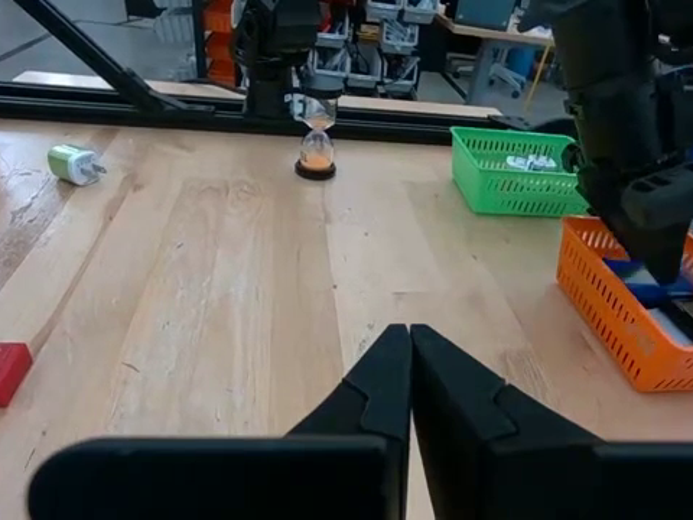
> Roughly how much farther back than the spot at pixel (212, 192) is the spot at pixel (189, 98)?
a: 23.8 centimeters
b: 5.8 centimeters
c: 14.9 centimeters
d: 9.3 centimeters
c
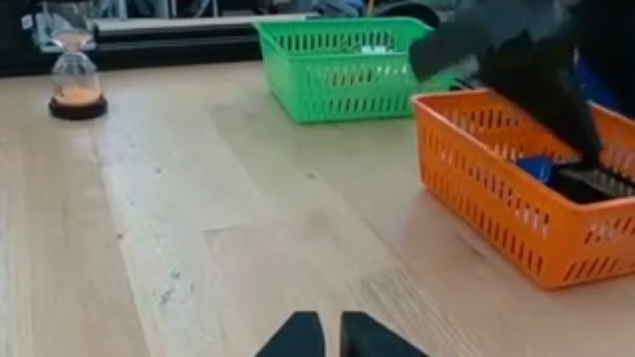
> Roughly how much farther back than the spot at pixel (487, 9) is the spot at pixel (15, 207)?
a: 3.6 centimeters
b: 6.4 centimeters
b
